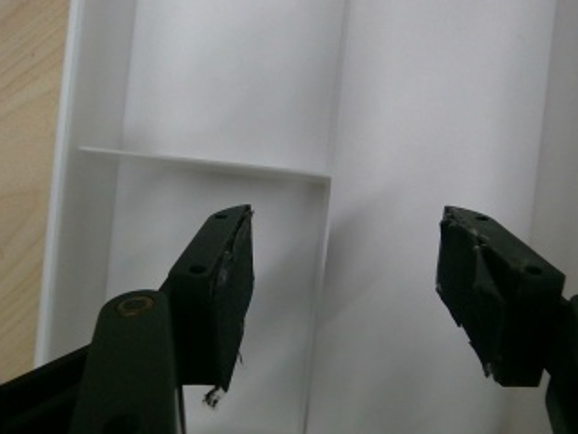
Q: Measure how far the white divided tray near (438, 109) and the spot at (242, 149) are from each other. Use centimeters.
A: 7.5 cm
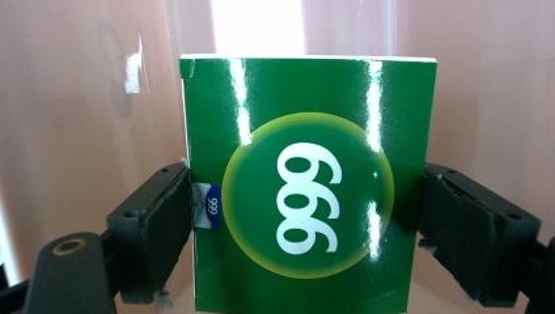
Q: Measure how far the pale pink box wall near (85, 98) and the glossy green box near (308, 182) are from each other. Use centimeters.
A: 18.1 cm
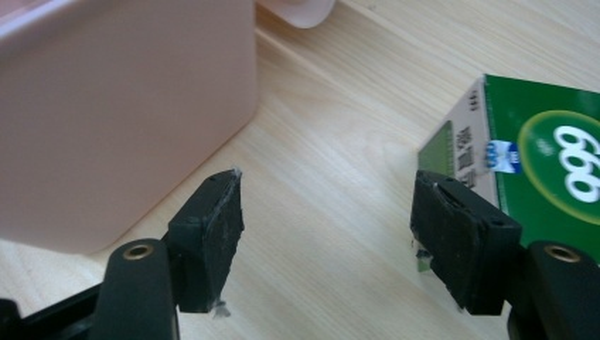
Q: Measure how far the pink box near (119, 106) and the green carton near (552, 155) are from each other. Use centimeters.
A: 17.9 cm
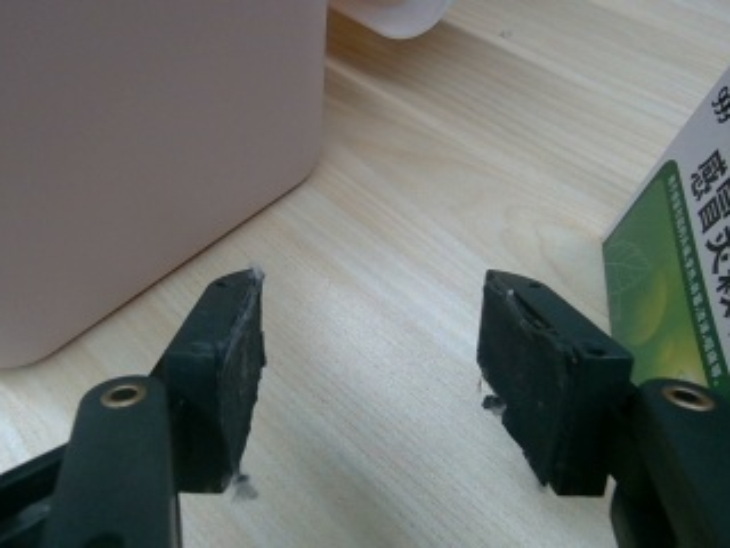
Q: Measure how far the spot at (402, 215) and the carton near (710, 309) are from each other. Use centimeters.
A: 10.4 cm
